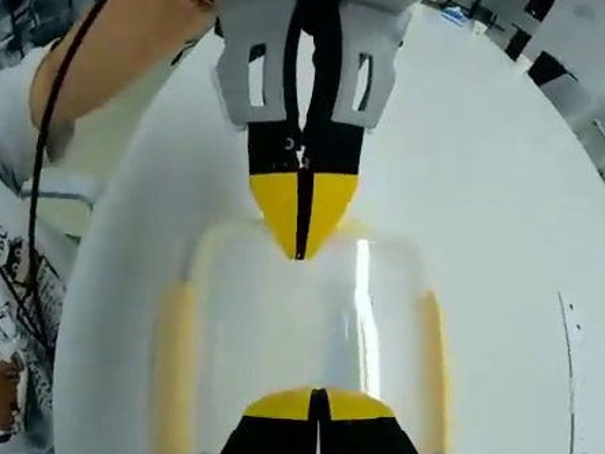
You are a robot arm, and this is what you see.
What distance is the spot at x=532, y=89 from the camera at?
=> Maybe 76.9 centimeters.
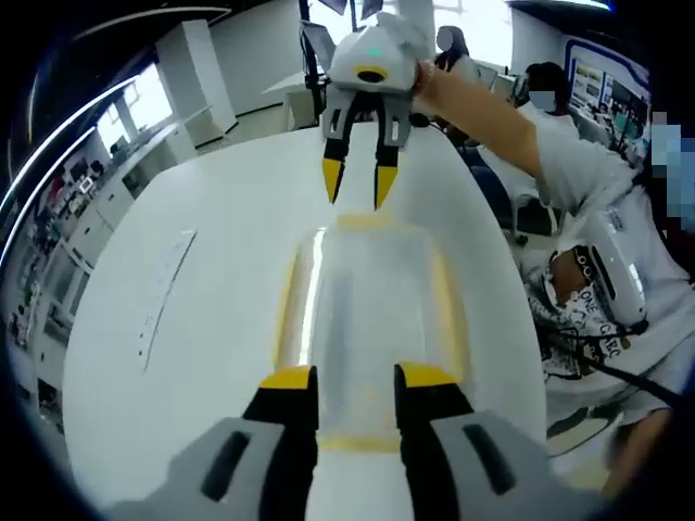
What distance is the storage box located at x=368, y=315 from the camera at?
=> Maybe 26.2 centimeters.
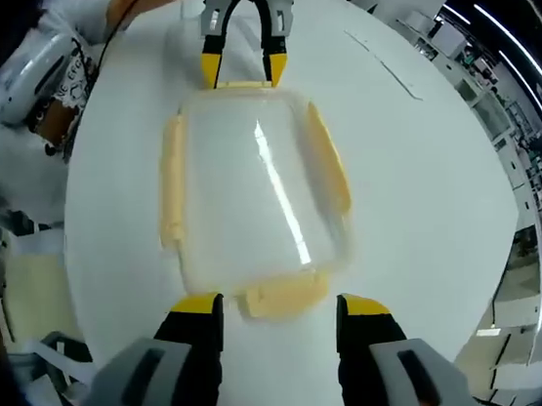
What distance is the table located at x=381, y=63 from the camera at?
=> Maybe 35.0 centimeters.
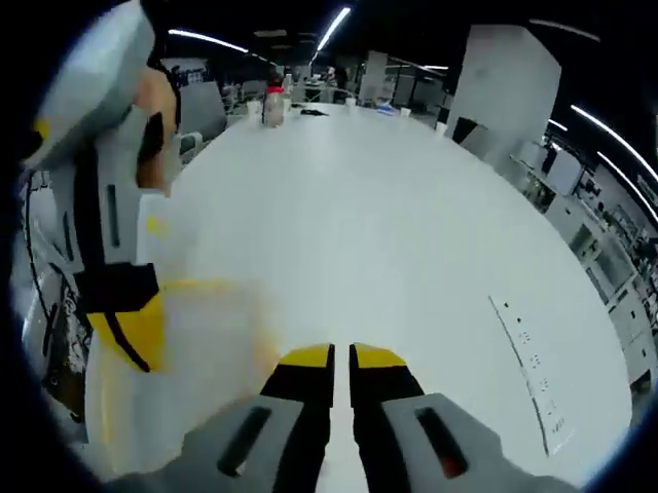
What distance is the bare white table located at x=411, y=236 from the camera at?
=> Maybe 33.7 centimeters.
